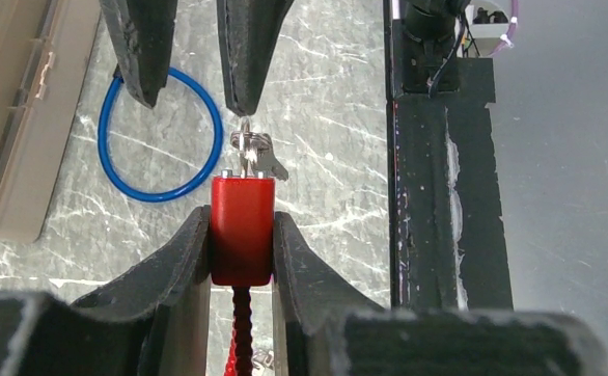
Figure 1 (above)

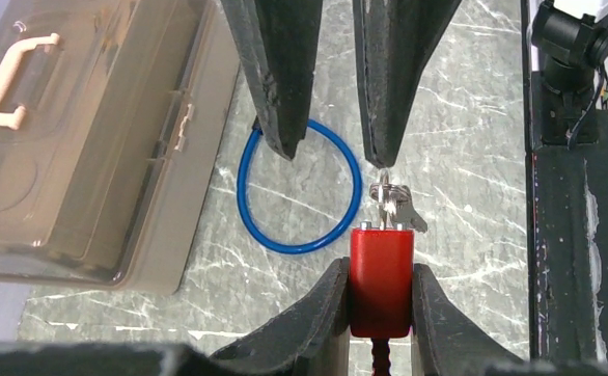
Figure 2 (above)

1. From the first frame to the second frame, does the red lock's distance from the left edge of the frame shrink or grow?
Grow
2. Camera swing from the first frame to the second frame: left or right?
Left
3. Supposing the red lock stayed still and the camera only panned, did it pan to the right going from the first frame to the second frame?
No
